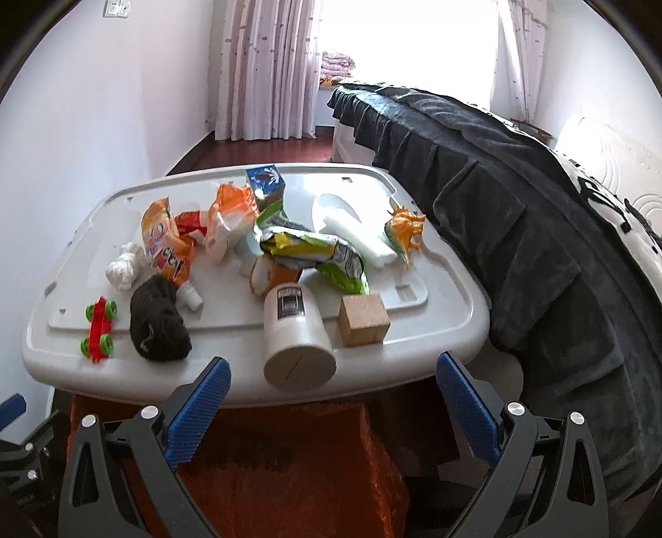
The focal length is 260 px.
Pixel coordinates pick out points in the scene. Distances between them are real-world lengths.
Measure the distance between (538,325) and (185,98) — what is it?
1933 millimetres

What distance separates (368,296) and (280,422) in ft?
0.595

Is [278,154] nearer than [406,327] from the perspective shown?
No

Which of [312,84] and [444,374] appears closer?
[444,374]

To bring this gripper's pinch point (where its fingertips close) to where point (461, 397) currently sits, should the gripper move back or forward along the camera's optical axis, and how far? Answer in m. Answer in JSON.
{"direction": "back", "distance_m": 0.048}

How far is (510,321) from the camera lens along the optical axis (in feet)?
0.861

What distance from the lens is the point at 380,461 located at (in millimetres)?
204

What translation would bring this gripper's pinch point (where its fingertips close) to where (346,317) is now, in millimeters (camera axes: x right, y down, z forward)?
(9, -9, 93)

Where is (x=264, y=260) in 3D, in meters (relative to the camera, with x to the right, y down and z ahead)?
(-0.068, -0.025, 0.240)

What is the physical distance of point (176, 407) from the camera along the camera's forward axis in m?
0.066

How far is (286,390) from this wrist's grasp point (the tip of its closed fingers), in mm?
73

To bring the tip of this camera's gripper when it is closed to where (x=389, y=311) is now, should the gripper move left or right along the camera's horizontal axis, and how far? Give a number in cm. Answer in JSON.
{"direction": "right", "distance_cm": 5.8}

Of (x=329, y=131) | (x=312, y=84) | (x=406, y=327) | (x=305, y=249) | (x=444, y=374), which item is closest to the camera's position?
(x=444, y=374)

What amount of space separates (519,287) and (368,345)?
8.17 inches

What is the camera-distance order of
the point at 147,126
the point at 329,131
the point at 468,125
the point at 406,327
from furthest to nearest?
the point at 329,131, the point at 147,126, the point at 468,125, the point at 406,327

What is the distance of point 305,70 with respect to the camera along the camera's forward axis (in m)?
1.445

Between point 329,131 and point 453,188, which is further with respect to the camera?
point 329,131

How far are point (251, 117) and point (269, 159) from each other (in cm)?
55.1

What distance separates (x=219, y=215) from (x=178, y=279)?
8.1cm

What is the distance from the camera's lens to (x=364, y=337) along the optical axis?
0.222m

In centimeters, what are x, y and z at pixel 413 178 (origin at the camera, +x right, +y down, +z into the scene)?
(17.2, -23.7, 50.7)

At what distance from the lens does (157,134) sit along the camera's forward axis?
878 mm

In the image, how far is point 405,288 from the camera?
0.294 meters

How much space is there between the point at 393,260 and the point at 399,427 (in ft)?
1.302

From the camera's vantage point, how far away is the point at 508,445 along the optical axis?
1.84 inches

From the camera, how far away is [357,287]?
0.262 m

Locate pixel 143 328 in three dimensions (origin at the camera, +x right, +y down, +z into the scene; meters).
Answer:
(-0.154, 0.034, 0.161)
